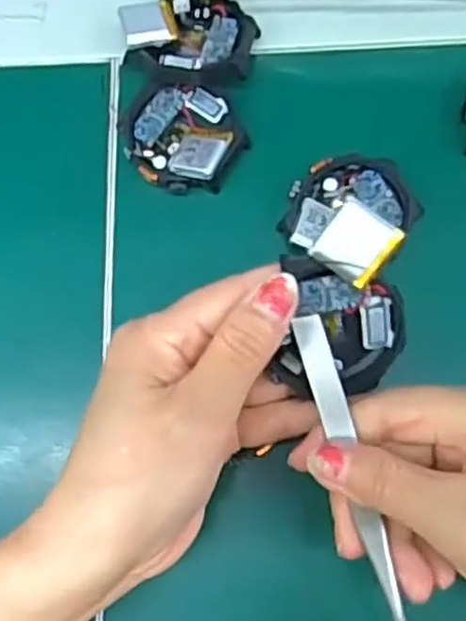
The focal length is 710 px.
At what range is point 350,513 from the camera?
24.7cm

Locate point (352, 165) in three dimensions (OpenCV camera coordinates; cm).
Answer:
(4.9, -5.9, 31.1)

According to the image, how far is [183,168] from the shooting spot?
30.7 cm

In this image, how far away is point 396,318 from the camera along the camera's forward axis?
0.248 metres

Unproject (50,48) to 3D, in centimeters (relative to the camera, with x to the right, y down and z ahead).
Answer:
(-8.6, -12.1, 34.1)

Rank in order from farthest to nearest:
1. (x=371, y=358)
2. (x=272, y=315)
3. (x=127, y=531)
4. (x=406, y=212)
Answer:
(x=406, y=212) → (x=371, y=358) → (x=272, y=315) → (x=127, y=531)

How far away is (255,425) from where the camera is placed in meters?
0.257

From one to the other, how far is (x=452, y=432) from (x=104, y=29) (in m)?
0.232

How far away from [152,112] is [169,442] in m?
0.168

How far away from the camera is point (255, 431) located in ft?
0.843

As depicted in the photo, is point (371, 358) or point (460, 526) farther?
point (371, 358)

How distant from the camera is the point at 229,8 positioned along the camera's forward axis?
0.327 meters

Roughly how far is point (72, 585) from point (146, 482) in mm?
42

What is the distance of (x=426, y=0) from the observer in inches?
12.96

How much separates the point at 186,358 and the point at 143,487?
0.046 meters

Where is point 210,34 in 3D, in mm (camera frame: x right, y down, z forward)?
(-11, -119, 324)

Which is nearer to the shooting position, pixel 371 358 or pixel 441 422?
pixel 441 422

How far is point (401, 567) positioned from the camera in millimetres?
246

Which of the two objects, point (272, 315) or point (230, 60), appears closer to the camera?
point (272, 315)

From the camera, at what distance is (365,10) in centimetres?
32.9

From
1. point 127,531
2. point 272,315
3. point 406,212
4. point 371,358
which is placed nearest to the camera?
point 127,531

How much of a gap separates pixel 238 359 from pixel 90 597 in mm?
92

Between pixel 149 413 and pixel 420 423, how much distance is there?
0.090 m
